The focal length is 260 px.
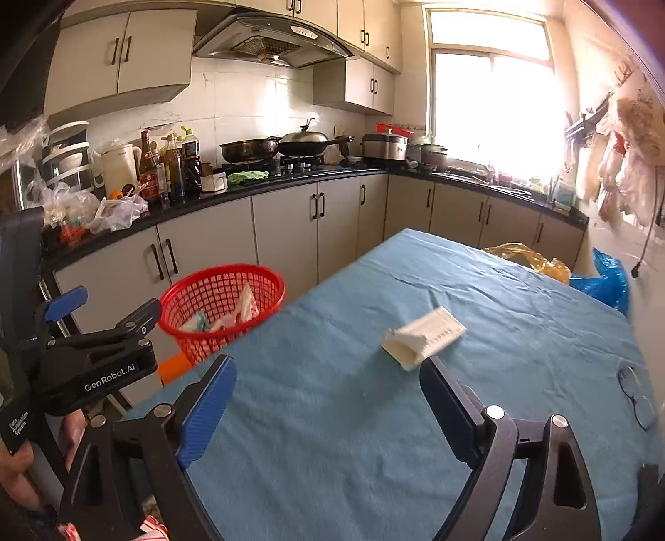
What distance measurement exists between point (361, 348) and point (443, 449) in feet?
0.48

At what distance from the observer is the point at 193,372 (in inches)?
9.40

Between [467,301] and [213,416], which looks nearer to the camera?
[213,416]

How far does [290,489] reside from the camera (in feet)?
0.48

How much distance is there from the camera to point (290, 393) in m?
0.23

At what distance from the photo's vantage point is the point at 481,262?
0.49m

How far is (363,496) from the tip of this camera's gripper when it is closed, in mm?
125

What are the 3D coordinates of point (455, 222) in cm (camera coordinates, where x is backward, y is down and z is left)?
(-149.8, -42.9, -84.3)

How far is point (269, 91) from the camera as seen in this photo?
1.25 metres

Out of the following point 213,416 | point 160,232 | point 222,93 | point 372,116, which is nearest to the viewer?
point 213,416

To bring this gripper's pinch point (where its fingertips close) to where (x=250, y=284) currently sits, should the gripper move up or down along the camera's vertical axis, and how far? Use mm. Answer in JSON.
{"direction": "up", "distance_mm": 42}

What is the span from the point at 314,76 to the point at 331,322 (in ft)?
6.42

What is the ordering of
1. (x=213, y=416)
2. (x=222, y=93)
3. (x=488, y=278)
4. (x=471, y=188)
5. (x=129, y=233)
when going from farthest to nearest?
(x=471, y=188) → (x=222, y=93) → (x=129, y=233) → (x=488, y=278) → (x=213, y=416)

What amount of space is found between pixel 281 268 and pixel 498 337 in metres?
1.03

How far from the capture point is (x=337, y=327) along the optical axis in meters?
0.31

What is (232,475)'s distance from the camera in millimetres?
152

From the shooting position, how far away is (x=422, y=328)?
0.29 meters

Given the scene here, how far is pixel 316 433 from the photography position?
0.19 metres

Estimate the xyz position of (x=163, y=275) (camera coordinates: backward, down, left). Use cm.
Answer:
(-73.7, -3.9, 55.9)

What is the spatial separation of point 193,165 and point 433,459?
3.624 ft

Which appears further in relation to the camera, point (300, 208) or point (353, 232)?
point (353, 232)

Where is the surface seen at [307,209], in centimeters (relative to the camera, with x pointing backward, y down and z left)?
(-118.8, -37.7, 9.9)

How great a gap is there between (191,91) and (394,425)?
5.085 feet

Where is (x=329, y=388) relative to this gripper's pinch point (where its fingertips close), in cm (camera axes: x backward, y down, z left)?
(-10.5, 6.2, -0.1)

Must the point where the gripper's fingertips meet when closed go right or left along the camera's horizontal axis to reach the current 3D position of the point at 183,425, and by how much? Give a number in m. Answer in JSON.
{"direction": "left", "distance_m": 0.047}

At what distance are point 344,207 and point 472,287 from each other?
113.0 cm

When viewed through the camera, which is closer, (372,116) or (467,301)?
(467,301)
